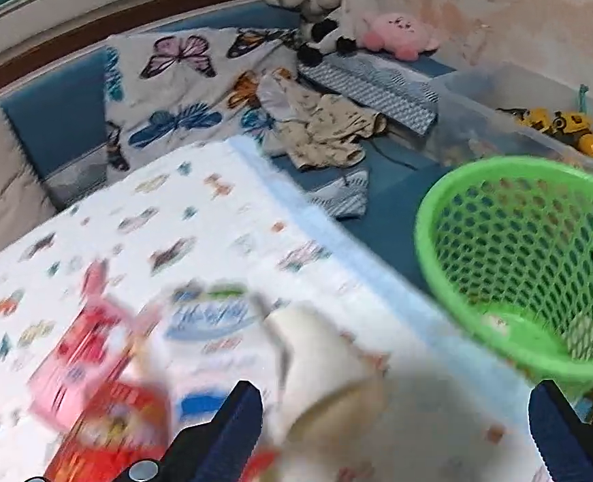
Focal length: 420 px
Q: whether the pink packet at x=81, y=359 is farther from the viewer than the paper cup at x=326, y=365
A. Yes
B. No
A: A
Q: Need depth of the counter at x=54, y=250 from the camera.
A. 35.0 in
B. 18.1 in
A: B
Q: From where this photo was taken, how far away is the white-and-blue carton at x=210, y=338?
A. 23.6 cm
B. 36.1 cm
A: A
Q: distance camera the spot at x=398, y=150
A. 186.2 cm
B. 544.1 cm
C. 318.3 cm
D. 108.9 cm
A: D
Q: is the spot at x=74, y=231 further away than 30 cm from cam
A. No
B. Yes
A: B
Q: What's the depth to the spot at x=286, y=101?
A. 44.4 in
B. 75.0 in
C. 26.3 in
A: A
